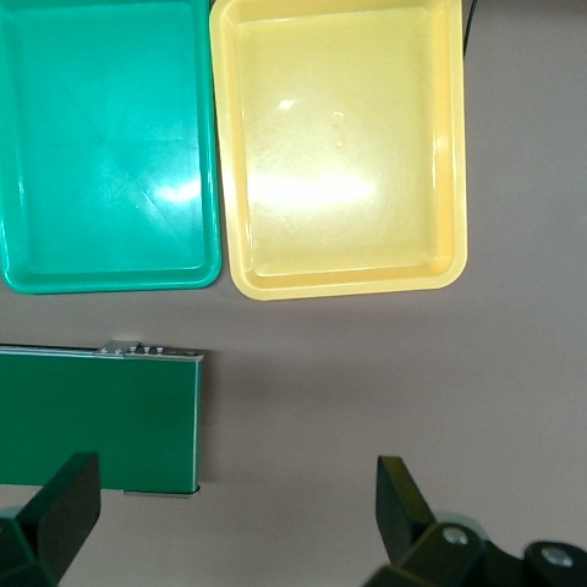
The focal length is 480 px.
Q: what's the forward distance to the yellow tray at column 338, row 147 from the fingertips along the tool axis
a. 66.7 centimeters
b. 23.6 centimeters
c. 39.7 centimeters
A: c
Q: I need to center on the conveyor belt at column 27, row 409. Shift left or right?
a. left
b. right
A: a
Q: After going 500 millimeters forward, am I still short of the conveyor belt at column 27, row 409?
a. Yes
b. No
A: b
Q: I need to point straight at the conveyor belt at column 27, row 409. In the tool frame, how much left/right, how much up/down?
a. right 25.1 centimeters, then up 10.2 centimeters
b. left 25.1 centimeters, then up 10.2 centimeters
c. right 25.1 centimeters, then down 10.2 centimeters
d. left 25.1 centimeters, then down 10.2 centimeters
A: d
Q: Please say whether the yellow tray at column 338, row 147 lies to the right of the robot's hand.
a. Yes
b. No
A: a
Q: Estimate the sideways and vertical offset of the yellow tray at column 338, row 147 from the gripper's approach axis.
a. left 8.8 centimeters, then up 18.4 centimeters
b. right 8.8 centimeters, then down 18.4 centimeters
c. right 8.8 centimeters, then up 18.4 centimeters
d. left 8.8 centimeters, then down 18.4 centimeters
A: c
